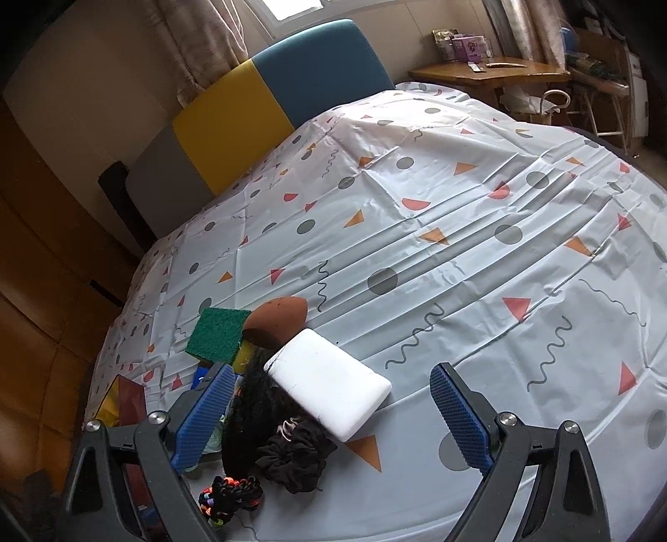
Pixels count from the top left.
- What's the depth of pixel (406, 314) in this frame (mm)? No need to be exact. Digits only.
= 220
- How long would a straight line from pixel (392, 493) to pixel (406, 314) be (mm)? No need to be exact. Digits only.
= 150
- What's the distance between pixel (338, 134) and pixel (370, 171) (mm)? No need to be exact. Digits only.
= 154
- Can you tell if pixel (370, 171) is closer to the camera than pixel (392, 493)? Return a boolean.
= False
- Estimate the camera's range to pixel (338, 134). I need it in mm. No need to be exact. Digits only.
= 445
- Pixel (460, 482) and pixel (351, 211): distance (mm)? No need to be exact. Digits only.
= 331
